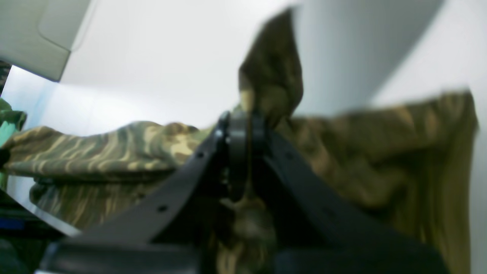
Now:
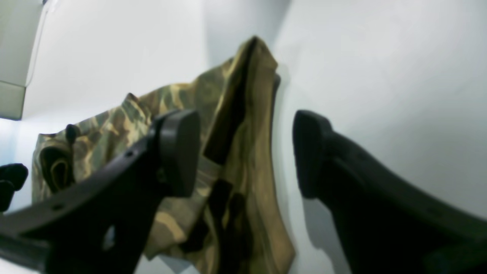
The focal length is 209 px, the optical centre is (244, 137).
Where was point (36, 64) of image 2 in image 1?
[86, 33]
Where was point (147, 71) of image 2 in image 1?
[209, 84]
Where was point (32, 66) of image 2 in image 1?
[81, 33]
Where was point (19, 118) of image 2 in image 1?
[58, 80]
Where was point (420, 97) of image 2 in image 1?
out of view
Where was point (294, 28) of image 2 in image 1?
[388, 98]
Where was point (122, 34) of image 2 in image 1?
[188, 36]
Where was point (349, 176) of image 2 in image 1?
on the gripper
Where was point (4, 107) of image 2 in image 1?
[46, 65]
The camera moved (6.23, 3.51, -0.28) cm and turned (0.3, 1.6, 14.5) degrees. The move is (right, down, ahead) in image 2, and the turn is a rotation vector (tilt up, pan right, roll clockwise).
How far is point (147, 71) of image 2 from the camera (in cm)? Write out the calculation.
Match in image 1: (209, 84)
Lens distortion: small
Corrected for the turn = (209, 84) rotated by (-0.3, -1.6, -14.5) degrees = (191, 96)
Parallax in x = 191 - 147 = 44 px
Pixels from centre = 191 - 244 = -53 px
Depth = (focal length * move right - pixels from centre * move ahead) / parallax = (209 * 6.23 - (-53) * (-0.28)) / 44 = (1302.07 - 14.84) / 44 = 1287.23 / 44 = 29.3 cm
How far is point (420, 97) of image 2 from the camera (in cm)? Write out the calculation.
Match in image 1: out of view, so can't triangulate
Estimated depth ~ 13.0 cm
